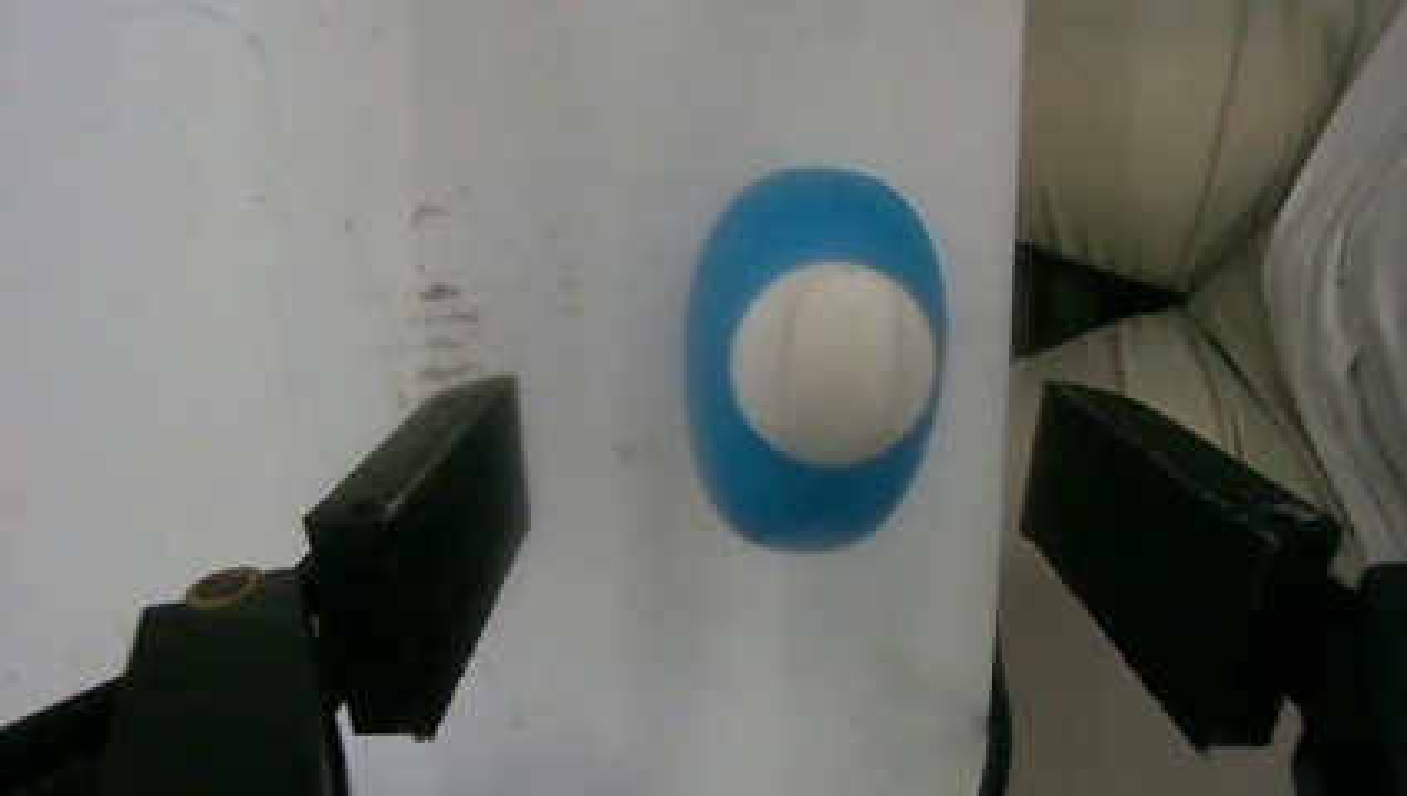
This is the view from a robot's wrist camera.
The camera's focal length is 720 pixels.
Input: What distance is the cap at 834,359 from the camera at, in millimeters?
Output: 114 mm
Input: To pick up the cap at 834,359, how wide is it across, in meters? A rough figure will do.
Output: 0.03 m
